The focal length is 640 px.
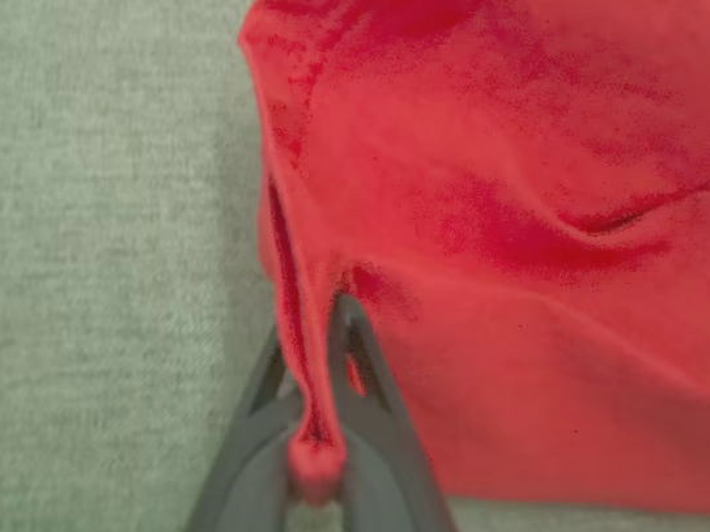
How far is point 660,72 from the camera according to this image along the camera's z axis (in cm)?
13.6

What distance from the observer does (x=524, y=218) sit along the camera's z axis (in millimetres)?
133

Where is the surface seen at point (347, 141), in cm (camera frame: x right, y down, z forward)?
(-0.2, -2.6, 13.5)

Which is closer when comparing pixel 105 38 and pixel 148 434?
pixel 148 434

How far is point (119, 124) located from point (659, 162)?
11.9 cm

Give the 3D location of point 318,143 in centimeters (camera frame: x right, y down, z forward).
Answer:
(-0.8, -2.6, 13.3)

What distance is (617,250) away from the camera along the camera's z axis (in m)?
0.138

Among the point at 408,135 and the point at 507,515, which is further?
the point at 408,135

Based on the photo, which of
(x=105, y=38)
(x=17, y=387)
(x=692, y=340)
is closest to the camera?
(x=17, y=387)

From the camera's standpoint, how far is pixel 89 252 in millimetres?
119

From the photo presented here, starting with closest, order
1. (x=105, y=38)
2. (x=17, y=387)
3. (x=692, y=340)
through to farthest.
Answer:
(x=17, y=387) < (x=692, y=340) < (x=105, y=38)

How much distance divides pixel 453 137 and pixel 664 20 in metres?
0.047

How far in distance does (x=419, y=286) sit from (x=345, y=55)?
0.057m

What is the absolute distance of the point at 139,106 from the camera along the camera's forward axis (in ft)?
0.470

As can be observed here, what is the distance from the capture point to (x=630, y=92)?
0.456 ft

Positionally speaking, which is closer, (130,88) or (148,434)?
(148,434)

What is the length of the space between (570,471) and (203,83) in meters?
0.117

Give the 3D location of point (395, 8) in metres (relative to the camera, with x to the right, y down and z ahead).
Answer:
(0.009, -0.055, 0.138)

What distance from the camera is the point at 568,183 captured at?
0.141m

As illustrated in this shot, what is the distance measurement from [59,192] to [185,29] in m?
0.062

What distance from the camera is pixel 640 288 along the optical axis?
137mm

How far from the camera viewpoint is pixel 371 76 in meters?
0.142

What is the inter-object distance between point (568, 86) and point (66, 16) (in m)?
0.122
